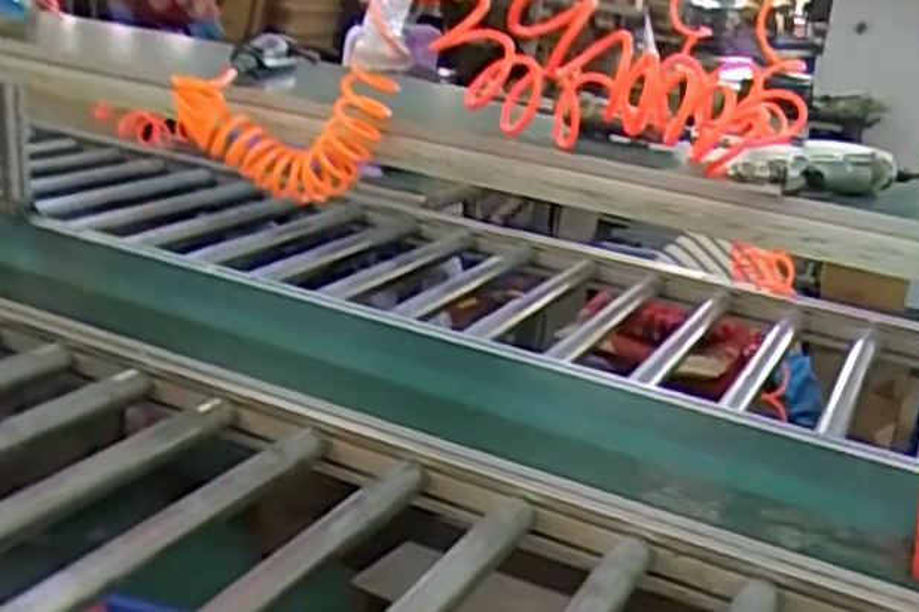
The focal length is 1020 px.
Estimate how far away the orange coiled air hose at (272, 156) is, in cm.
114.5
